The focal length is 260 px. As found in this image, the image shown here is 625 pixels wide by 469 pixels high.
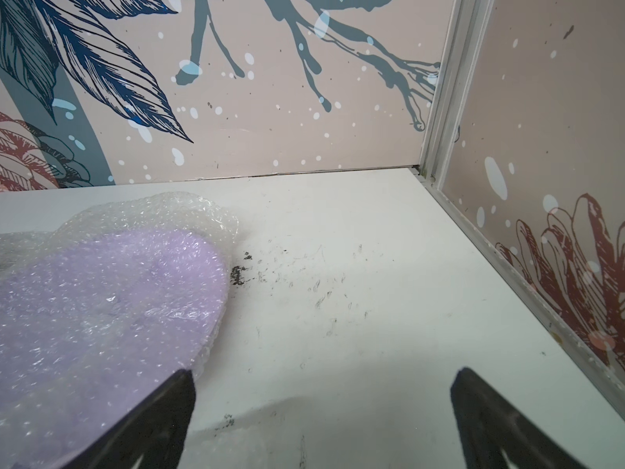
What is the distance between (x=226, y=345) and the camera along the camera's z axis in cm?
22.1

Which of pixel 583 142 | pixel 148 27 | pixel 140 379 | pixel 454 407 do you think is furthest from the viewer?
pixel 148 27

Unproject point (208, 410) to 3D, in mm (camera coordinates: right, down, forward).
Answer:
(-71, 113, 185)

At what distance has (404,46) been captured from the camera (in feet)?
1.310

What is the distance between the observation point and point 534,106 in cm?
28.2

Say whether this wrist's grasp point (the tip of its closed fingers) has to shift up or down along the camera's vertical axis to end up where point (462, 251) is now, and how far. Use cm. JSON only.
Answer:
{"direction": "up", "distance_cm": 3.1}

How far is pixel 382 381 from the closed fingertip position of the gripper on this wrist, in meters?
0.123

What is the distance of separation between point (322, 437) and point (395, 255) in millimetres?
185

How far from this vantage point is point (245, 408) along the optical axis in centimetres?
18.6

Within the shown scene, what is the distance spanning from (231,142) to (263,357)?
356mm

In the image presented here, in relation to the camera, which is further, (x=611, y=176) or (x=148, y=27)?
(x=148, y=27)

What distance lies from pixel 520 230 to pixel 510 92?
0.160m

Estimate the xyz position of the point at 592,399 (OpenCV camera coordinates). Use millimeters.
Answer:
(202, 111, 181)

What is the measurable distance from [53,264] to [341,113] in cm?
41.1

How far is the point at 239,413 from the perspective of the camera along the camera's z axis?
18.3cm

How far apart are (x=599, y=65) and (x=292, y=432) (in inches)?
14.55

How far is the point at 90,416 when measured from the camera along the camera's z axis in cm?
16.2

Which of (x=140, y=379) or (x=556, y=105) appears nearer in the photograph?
(x=140, y=379)

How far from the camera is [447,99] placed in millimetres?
423

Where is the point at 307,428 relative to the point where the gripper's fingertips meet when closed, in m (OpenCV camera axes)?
(-0.008, 0.070, 0.080)

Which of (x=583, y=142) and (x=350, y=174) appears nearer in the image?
(x=583, y=142)

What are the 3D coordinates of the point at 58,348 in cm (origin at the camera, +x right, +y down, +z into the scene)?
(-17.9, 7.5, 19.3)

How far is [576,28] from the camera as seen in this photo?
0.759ft

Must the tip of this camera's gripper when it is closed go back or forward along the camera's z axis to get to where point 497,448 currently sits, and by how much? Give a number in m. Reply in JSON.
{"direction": "back", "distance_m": 0.023}

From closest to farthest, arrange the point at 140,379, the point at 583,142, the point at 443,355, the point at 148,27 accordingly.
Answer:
the point at 140,379 < the point at 443,355 < the point at 583,142 < the point at 148,27

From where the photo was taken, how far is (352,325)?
233 mm

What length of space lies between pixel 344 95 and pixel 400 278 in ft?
1.005
